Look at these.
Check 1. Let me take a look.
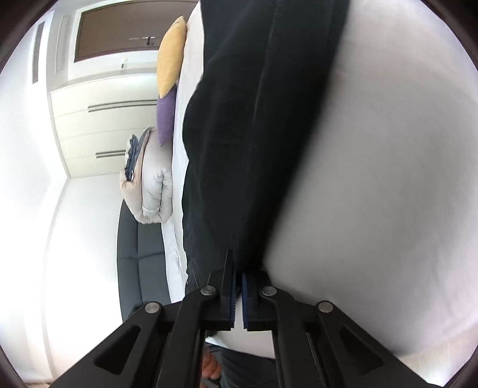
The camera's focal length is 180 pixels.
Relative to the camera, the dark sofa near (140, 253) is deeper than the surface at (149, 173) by 0.6 metres.
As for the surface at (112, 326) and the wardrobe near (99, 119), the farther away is the wardrobe near (99, 119).
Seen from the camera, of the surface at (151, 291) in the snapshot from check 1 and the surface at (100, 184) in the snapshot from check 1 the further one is the surface at (100, 184) in the snapshot from check 1.
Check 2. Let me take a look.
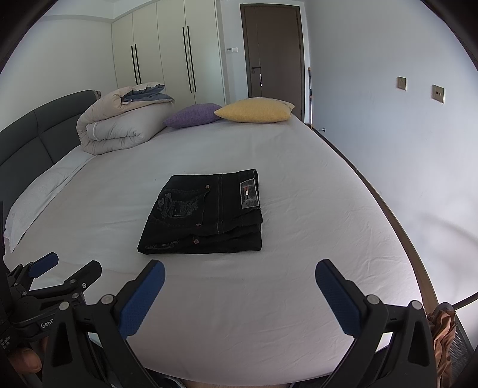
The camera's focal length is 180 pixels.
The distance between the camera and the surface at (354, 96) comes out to 1.4 metres.
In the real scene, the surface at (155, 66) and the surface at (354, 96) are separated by 2.8 metres, point to point.
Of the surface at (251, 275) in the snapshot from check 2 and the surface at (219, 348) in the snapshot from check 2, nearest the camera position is the surface at (219, 348) in the snapshot from check 2.
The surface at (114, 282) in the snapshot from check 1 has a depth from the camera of 1.7 metres.
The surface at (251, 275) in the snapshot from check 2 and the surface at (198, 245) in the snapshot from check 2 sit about 0.1 metres from each other.
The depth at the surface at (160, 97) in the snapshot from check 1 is 0.9 metres.
